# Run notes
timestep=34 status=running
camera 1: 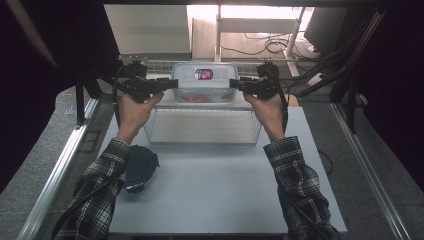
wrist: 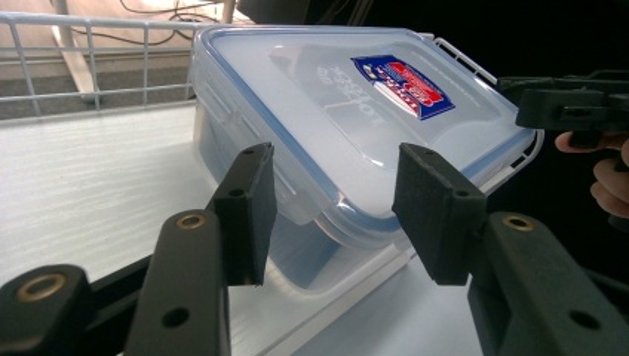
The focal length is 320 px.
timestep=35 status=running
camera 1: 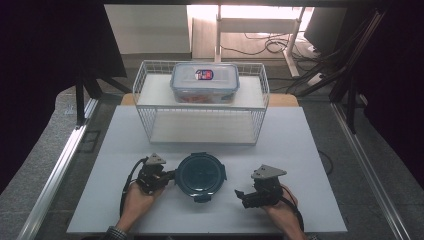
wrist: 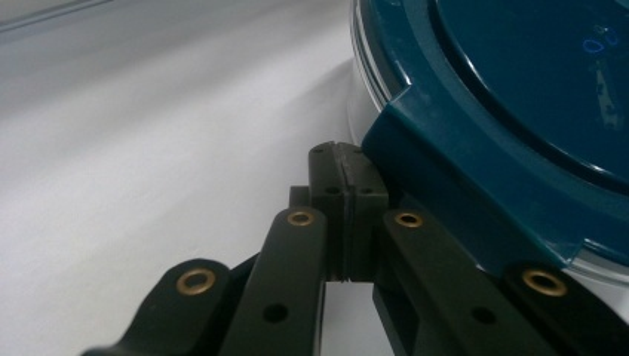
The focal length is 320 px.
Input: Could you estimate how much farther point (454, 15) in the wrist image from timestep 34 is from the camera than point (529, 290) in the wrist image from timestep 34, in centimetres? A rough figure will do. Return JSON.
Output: {"result_cm": 107}
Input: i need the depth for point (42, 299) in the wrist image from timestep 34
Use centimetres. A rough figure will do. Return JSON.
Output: {"result_cm": 5}
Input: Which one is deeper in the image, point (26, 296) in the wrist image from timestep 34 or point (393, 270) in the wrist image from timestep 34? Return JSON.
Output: {"result": "point (393, 270) in the wrist image from timestep 34"}
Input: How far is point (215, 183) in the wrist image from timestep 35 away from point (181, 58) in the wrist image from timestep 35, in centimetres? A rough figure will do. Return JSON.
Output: {"result_cm": 7}
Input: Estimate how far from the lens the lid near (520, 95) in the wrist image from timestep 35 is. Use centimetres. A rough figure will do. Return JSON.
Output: {"result_cm": 8}
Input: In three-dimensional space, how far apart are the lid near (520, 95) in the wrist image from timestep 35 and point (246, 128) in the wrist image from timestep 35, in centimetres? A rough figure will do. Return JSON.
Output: {"result_cm": 10}
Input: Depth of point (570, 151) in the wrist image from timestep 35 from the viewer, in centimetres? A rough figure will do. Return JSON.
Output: {"result_cm": 8}
